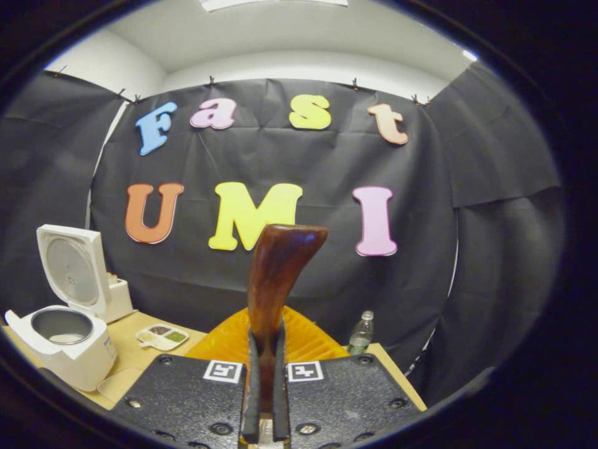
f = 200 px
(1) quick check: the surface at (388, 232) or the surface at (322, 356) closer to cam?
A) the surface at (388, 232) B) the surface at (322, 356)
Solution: B
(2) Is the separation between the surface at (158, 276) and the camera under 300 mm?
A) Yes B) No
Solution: B
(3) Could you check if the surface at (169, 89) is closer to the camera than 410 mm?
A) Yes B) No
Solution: B
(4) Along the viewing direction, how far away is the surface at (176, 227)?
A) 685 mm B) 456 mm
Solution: A
